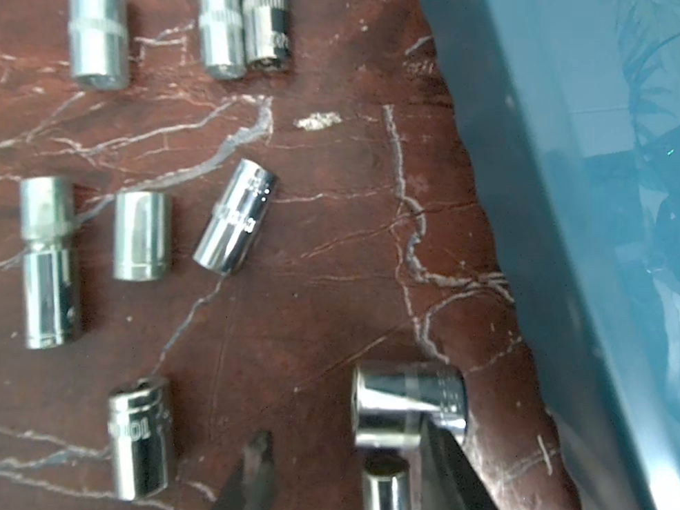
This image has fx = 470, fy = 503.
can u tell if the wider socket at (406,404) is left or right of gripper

right

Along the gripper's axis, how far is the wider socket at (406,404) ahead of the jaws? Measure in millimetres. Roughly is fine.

14

